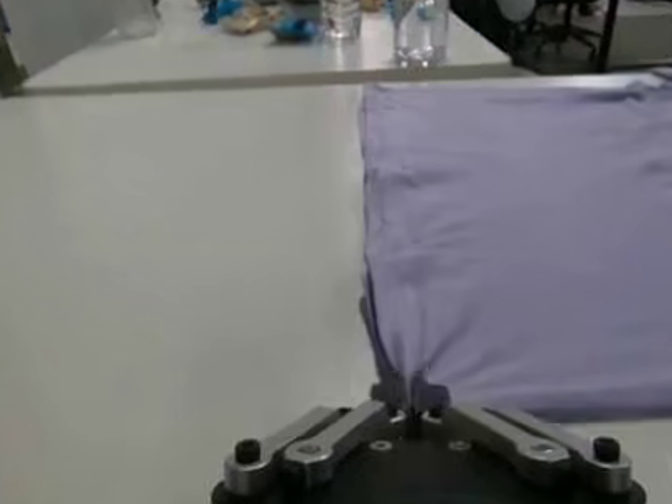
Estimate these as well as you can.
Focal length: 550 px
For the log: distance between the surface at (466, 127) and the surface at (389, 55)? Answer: Approximately 11 inches
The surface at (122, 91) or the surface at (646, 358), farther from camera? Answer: The surface at (122, 91)
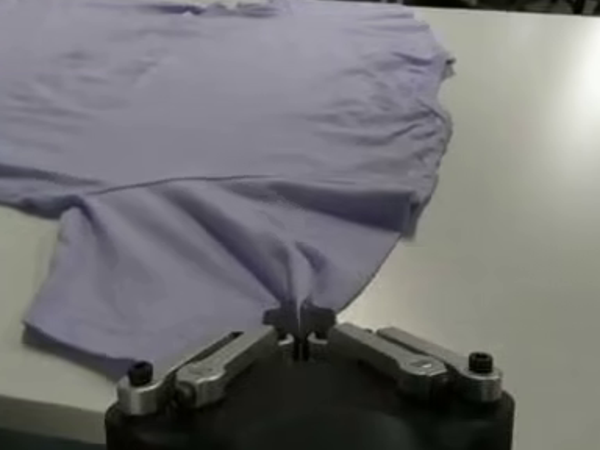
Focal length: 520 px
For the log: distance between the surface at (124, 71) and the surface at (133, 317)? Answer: Approximately 12 inches
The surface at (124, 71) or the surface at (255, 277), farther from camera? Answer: The surface at (124, 71)
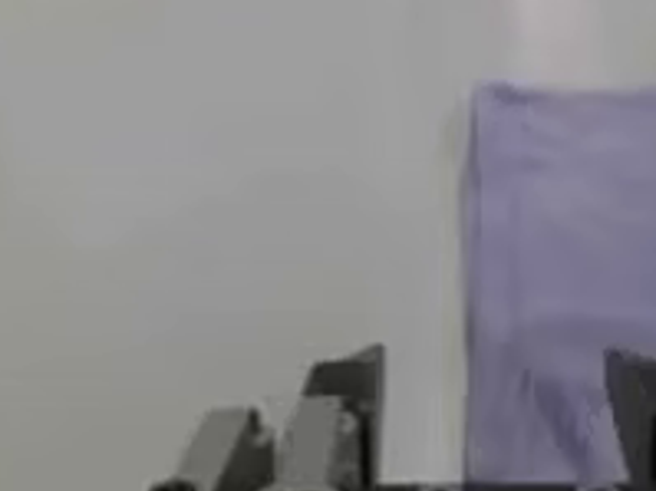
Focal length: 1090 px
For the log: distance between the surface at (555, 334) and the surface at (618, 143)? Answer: Approximately 5 inches
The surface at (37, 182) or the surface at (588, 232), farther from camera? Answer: The surface at (37, 182)
